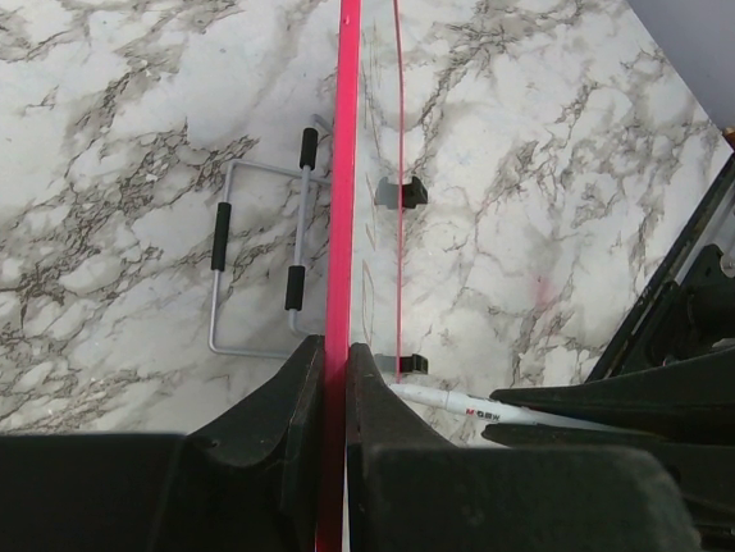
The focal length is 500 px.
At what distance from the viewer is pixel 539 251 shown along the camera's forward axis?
1.699 feet

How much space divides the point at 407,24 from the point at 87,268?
38.0 cm

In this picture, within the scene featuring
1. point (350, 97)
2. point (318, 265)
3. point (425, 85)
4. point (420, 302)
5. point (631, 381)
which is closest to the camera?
point (350, 97)

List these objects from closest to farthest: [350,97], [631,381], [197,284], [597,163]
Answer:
[350,97] < [631,381] < [197,284] < [597,163]

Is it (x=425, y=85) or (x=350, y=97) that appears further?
(x=425, y=85)

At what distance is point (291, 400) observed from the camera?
0.313ft

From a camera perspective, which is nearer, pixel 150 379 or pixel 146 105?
pixel 150 379

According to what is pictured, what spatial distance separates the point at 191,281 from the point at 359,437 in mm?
317

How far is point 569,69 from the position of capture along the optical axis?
601mm

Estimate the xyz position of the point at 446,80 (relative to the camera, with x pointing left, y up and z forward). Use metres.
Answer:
(-0.079, 0.198, 0.516)

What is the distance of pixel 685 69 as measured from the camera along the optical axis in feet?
2.345

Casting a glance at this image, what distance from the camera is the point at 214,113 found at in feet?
1.324

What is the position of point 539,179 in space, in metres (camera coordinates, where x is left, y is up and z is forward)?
(-0.183, 0.102, 0.540)

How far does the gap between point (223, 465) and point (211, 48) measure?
0.445 metres

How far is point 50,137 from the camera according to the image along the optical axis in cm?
34.9

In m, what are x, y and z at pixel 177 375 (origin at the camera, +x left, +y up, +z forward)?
(0.135, -0.071, 0.349)

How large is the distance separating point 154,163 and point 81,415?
7.37 inches

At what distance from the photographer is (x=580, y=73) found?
608 millimetres

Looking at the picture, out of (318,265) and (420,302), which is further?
(420,302)

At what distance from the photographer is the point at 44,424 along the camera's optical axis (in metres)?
0.309

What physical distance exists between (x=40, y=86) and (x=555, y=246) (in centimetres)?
47.6

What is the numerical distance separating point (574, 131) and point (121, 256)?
0.494 m

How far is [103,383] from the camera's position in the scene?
328 mm
